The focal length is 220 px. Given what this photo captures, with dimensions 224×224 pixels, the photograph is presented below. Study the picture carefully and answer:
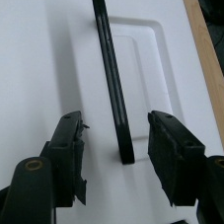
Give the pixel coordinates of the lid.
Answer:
[11,69]

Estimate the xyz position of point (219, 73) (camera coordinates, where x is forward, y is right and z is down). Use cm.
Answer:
(42.0, 20.3, -7.3)

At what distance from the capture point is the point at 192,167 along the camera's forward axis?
0.244ft

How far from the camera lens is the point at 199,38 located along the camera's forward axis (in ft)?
1.39

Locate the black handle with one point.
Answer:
[113,79]

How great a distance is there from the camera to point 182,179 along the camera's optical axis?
0.250ft

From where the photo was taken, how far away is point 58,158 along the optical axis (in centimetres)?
7.1

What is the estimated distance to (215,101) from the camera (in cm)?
39.9

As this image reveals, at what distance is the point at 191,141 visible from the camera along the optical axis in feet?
0.25

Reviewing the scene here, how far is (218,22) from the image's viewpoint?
1531 millimetres

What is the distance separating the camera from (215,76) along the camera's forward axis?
414mm

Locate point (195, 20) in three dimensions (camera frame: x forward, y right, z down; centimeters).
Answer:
(43.1, 16.3, -18.0)
